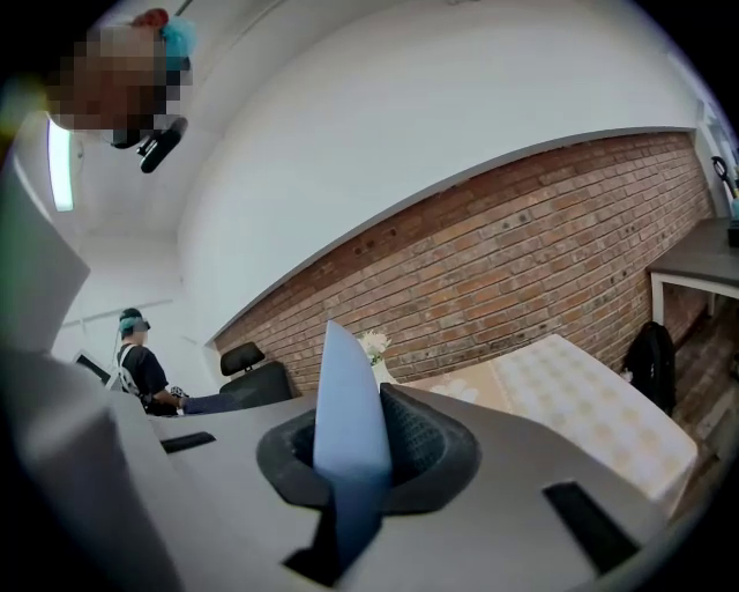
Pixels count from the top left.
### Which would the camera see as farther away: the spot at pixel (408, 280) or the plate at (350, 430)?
It's the spot at pixel (408, 280).

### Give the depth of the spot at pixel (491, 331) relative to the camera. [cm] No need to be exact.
Maybe 68cm.

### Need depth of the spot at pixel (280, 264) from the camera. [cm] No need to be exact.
The spot at pixel (280, 264) sits about 90cm away.

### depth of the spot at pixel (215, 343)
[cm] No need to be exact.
Close to 185cm.

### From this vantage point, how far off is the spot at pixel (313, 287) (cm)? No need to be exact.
101cm, roughly.

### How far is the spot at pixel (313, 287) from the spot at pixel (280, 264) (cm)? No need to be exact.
Approximately 23cm.

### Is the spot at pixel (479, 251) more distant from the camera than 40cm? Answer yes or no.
yes

